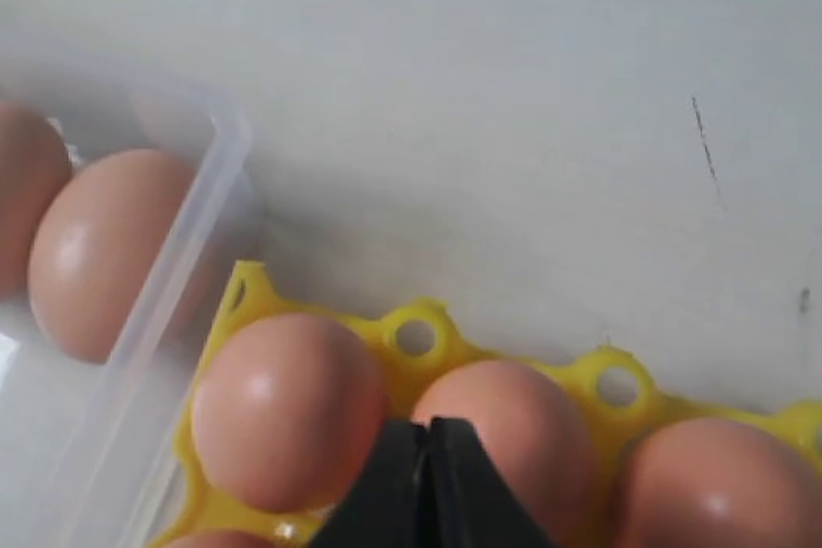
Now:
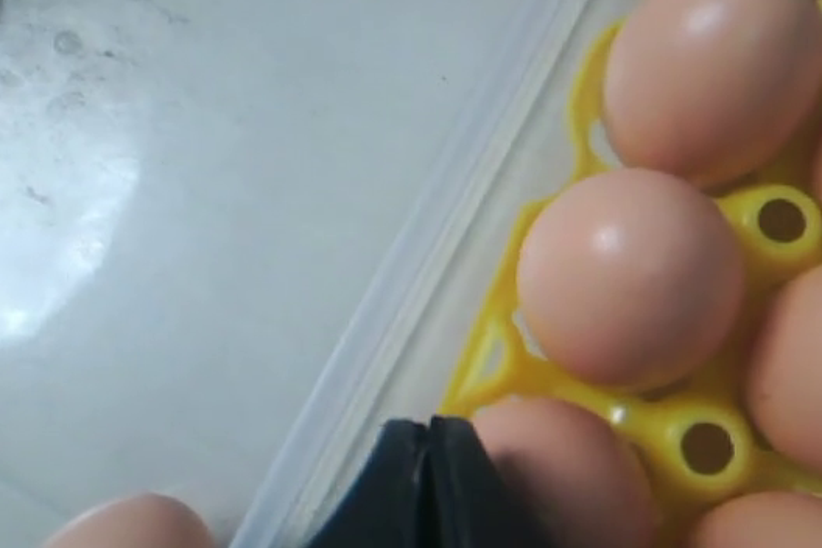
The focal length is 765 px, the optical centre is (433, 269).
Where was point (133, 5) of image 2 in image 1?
out of view
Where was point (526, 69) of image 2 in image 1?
[131, 519]
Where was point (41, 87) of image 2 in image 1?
out of view
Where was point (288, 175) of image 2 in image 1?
out of view
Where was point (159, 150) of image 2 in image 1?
out of view
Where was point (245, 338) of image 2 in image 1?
out of view
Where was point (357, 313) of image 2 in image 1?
out of view
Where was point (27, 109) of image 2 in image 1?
out of view
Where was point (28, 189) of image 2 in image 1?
out of view
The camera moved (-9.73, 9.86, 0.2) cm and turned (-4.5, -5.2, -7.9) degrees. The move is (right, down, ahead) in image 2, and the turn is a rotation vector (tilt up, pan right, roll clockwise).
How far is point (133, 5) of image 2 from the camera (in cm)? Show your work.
Same point in image 1: out of view, so can't triangulate
Depth ≈ 23.5 cm
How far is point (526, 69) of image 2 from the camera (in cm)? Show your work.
Same point in image 1: (131, 519)
Lens distortion: small
Without the rotation = (131, 519) rotated by (4.5, 5.2, 7.9) degrees = (188, 411)
Parallax in y = 411 − 69 = 342 px
Pixels from centre = 411 − 269 = 142 px
Depth = (focal length × move down − pixels from centre × move ahead) ÷ parallax = (765 × 9.86 − 142 × 0.2) ÷ 342 = (7542.9 − 28.4) ÷ 342 = 7514.5 ÷ 342 = 22.0 cm
